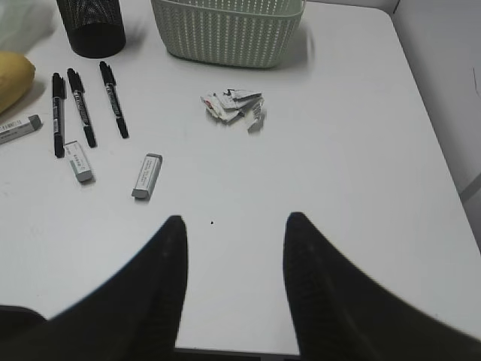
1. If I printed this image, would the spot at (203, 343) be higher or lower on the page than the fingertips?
Lower.
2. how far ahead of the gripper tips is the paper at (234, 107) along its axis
Approx. 341 millimeters.
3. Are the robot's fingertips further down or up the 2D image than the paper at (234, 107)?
Down.
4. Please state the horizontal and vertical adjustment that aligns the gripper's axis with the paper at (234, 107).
2 millimeters right / 48 millimeters down.
